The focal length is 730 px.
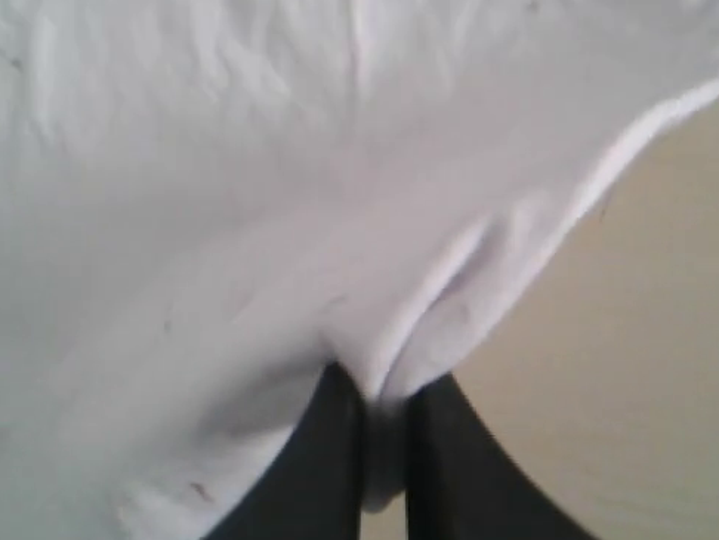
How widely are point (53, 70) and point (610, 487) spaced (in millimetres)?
249

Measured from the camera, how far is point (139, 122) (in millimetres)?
272

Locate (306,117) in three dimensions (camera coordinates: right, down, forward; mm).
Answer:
(-18, -53, 250)

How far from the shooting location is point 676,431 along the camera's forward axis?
23.1 centimetres

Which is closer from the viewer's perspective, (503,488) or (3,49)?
(503,488)

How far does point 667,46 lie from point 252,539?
0.195 m

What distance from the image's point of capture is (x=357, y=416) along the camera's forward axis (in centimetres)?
9.9

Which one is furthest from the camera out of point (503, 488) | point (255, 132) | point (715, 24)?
point (255, 132)

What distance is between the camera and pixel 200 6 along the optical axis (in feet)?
0.841

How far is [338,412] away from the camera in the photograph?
100 millimetres

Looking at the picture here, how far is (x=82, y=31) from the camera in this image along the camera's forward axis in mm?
273

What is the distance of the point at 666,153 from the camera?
0.708ft

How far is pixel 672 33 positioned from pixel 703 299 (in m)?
0.081

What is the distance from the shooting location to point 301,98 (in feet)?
0.818

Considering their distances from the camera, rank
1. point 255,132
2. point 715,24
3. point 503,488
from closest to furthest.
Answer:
point 503,488 → point 715,24 → point 255,132

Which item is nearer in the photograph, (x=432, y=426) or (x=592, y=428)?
(x=432, y=426)

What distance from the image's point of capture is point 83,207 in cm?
28.6

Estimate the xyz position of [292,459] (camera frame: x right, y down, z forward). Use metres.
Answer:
(-0.008, 0.023, 0.091)

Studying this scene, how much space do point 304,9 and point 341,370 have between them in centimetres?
16.5

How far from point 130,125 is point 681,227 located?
195mm

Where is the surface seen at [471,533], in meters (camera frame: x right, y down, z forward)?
(0.011, 0.026, 0.073)

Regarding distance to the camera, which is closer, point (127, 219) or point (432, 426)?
point (432, 426)

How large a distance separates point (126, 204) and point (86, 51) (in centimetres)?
5.9
